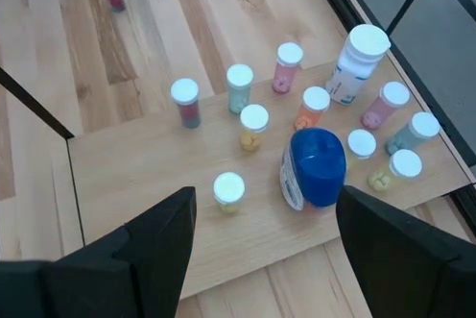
**Question:** If I'm looking into the lens and want the wider blue bottle at (313,168) moved next to the wide white cap at (184,87), do I move it to my right or left?
**Answer:** Right.

**Question:** Suppose a caption reads 'the wider blue bottle at (313,168) appears on the right side of the wide white cap at (184,87)'. Is the caption in error?
**Answer:** No.

**Question:** Cropping in from just one edge, from which edge, bottom or top, would the wide white cap at (184,87) survive longer than the wider blue bottle at (313,168)?
**Answer:** Bottom.

